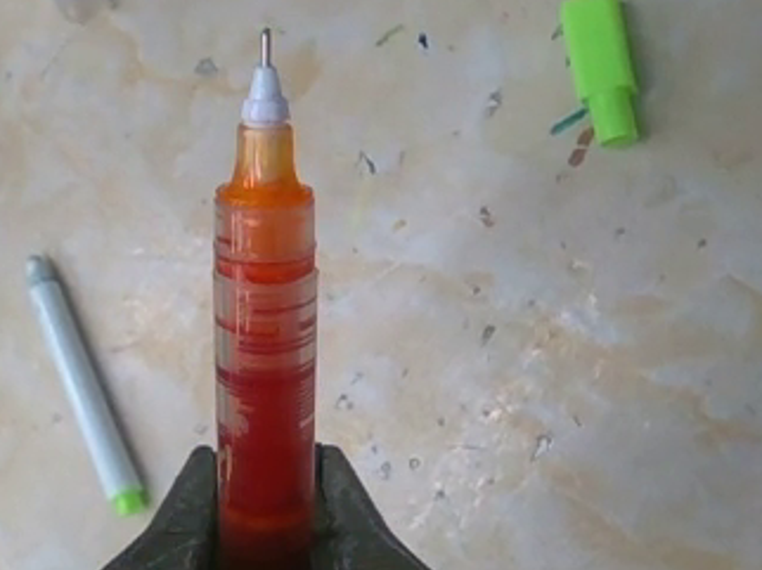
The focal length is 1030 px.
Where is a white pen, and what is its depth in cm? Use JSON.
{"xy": [50, 301], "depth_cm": 30.0}
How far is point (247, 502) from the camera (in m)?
0.103
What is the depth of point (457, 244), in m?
0.253
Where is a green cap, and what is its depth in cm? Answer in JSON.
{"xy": [595, 17], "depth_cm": 23.1}
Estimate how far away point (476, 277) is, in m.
0.251
